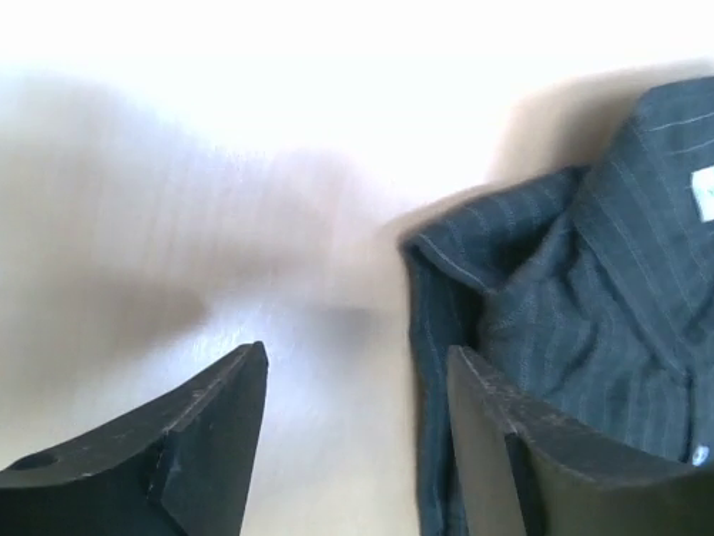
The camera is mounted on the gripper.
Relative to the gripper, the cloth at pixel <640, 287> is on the right.
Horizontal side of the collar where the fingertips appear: left
